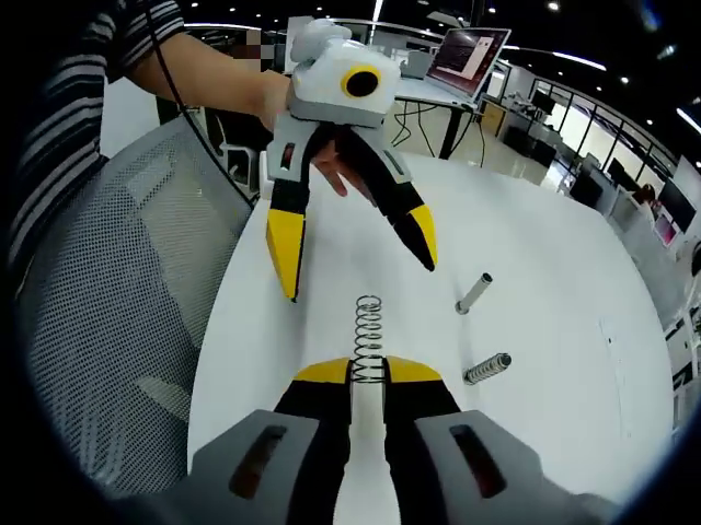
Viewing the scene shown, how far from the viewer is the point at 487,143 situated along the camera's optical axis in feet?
10.812

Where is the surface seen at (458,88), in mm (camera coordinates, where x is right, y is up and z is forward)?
(255, 439, 436)

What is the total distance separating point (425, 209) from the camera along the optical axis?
16.7 centimetres

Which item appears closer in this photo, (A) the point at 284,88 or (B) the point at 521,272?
(A) the point at 284,88

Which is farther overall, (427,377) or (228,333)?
(228,333)

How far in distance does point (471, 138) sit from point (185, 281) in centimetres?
422.6

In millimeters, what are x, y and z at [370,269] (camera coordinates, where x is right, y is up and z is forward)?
(13, -12, 255)

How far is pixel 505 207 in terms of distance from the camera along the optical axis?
396mm

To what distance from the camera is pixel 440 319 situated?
0.725ft

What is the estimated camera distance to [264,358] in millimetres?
177

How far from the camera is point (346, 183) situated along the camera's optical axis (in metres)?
0.371

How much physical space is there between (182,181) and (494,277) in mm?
399

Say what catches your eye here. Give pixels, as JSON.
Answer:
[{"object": "spring", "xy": [368, 338]}, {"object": "grey mesh chair", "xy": [98, 306]}]

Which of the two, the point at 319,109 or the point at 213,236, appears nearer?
the point at 319,109

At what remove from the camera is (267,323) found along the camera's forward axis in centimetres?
20.0

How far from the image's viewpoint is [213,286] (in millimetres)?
228

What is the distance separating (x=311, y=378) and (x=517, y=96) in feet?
20.093

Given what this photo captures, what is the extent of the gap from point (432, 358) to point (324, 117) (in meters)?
0.220
